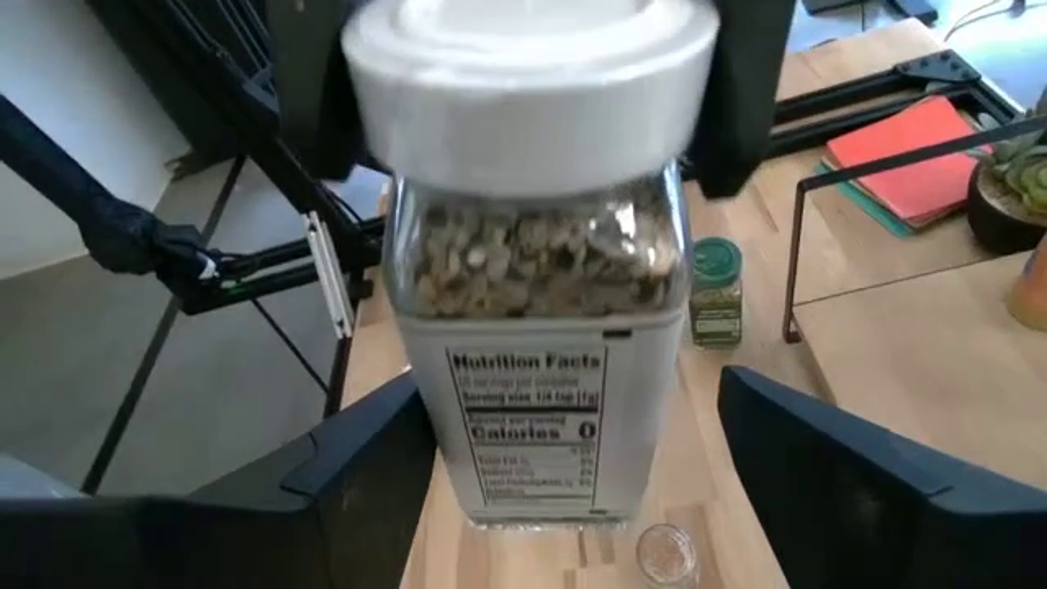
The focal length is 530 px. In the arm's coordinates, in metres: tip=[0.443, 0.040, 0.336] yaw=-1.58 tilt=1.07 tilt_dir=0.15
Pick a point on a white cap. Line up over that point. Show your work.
White cap: pixel (529, 97)
Going straight down, the gripper lands at: (583, 387)
Gap right in the image ≈ 0.008 m (as if seen from straight overhead; perspective puts the point's pixel left of the landing spot)
Gap up in the image ≈ -0.008 m (as if seen from straight overhead; perspective puts the point's pixel above the landing spot)
Image right, in the arm's axes = (cos(yaw), sin(yaw)) = (cos(-1.58), sin(-1.58)) = (-0.009, -1.000)
Image up, in the arm's axes = (-sin(yaw), cos(yaw)) = (1.000, -0.009)
Move = gap right × image right + gap up × image up = 0.008 × (-0.009, -1.000) + (-0.008) × (1.000, -0.009) = (-0.008, -0.008) m
Target = tip + move = (0.443, 0.040) + (-0.008, -0.008) = (0.435, 0.032) m
Length of the move = √((-0.008)² + (-0.008)²) = 0.011 m
Lined up already (within 0.02 m)? 0.011 < 0.02, so yes
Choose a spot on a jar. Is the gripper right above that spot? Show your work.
Jar: pixel (717, 254)
Going straight down, the gripper lands at: (583, 387)
Gap right in the image ≈ 0.071 m
Gap up in the image ≈ 0.235 m
Image right, in the arm's axes = (cos(yaw), sin(yaw)) = (cos(-1.58), sin(-1.58)) = (-0.009, -1.000)
Image up, in the arm's axes = (-sin(yaw), cos(yaw)) = (1.000, -0.009)
Move = gap right × image right + gap up × image up = 0.071 × (-0.009, -1.000) + 0.235 × (1.000, -0.009) = (0.234, -0.073) m
Target = tip + move = (0.443, 0.040) + (0.234, -0.073) = (0.677, -0.033) m
Length of the move = √(0.234² + (-0.073)²) = 0.245 m
Lined up (within 0.02 m)? 0.245 ≥ 0.02, so no
